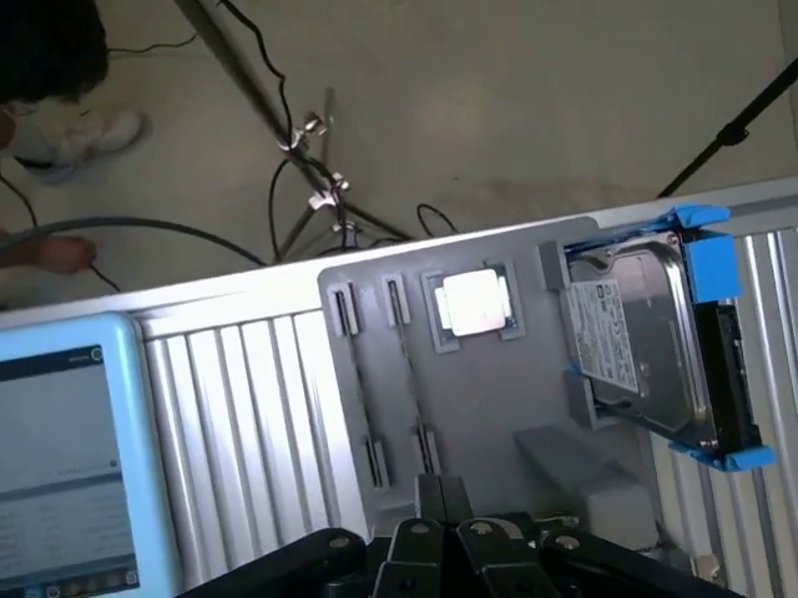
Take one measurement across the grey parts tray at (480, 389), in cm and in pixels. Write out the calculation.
Real span ~ 16.5 cm
Edge pixels: (343, 406), (567, 363)
Span in the image = sqrt((567 - 343)**2 + (406 - 363)**2) = 228 px
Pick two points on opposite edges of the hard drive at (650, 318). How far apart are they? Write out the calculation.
Real span ~ 10.1 cm
Edge pixels: (635, 236), (675, 442)
Span in the image = sqrt((675 - 635)**2 + (442 - 236)**2) = 210 px
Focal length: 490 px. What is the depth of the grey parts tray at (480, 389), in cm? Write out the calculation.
Depth = focal length * real span / span in the image = 490 * 16.5 / 228 = 35.5 cm
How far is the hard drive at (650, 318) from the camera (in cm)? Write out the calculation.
Depth = focal length * real span / span in the image = 490 * 10.1 / 210 = 23.6 cm
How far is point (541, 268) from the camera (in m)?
0.353
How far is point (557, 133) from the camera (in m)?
1.226
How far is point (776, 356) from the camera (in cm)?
36.8
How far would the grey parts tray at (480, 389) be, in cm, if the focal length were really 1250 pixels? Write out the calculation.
Depth = focal length * real span / span in the image = 1250 * 16.5 / 228 = 90.5 cm
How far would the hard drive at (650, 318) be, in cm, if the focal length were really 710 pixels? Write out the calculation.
Depth = focal length * real span / span in the image = 710 * 10.1 / 210 = 34.1 cm
